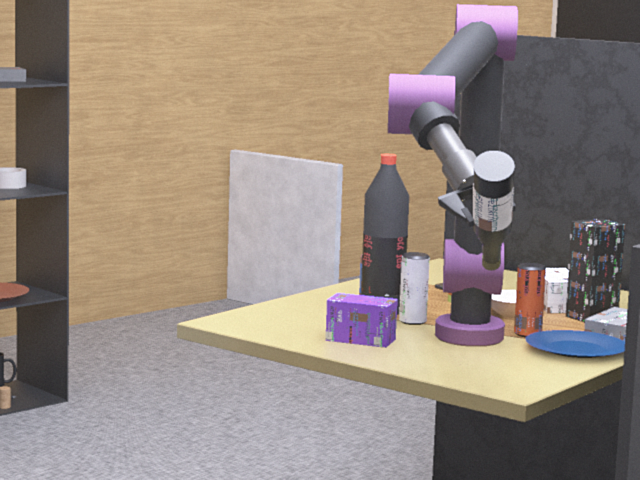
Going straight from the bottle seen at (492, 204) to the can seen at (414, 288) covers 0.65 metres.
Looking at the bottle seen at (492, 204) and the can seen at (414, 288), the one further back is the can.
As the crow flies, pixel (177, 80) to the box seen at (361, 320) is 2.99 metres.
distance from pixel (542, 190) to pixel (494, 256) is roughly 1.07 metres
The camera is separated from the box seen at (361, 320) by 2.74 metres.
From the viewpoint of this photo, pixel (476, 19) is 2.67 metres away.
